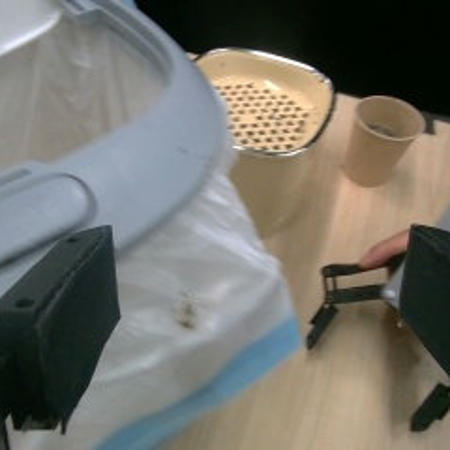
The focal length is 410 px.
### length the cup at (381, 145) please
Around 99 mm long.

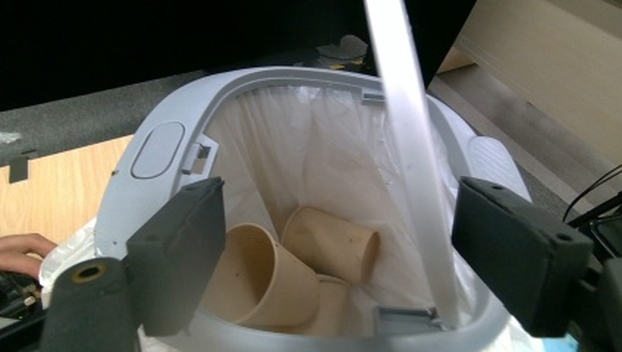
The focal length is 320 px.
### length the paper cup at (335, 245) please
Around 93 mm long.

